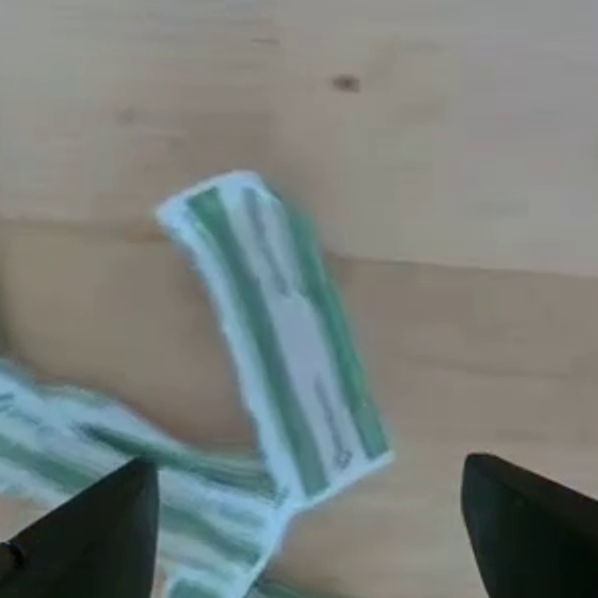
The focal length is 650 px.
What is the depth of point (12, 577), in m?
0.066
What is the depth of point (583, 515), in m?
0.079
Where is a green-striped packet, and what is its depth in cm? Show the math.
Location: (244, 232)
Edges: (231, 355), (339, 307)
Apparent size = sqrt((339 - 231)**2 + (355 - 307)**2) = 118 px
Actual size ~ 2.8 cm
Distance from the camera = focal length * actual size / apparent size = 650 * 2.8 / 118 = 15.4 cm
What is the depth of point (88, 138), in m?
0.139
